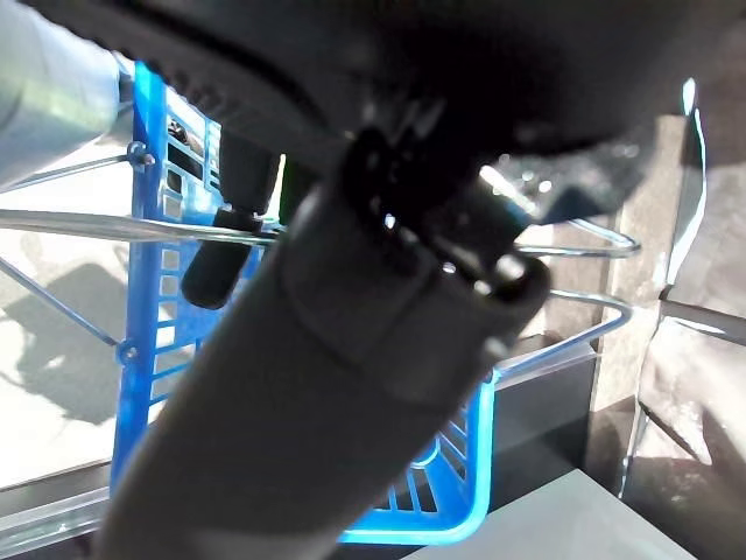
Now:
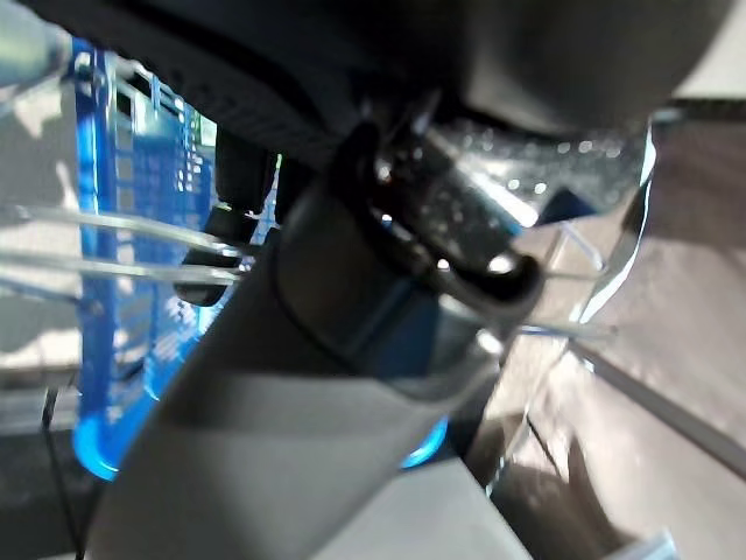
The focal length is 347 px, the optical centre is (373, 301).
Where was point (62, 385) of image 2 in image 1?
hidden
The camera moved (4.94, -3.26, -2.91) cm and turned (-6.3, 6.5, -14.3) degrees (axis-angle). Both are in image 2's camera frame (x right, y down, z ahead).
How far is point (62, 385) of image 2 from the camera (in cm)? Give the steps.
In image 1: hidden, so can't triangulate
Depth by eye ~ 48.5 cm
